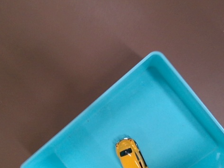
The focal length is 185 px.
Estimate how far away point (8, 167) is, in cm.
44.8
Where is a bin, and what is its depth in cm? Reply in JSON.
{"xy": [190, 95], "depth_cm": 29.3}
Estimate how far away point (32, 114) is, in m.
0.420
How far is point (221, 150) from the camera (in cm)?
36.3
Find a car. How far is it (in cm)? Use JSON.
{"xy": [133, 162], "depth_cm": 37.0}
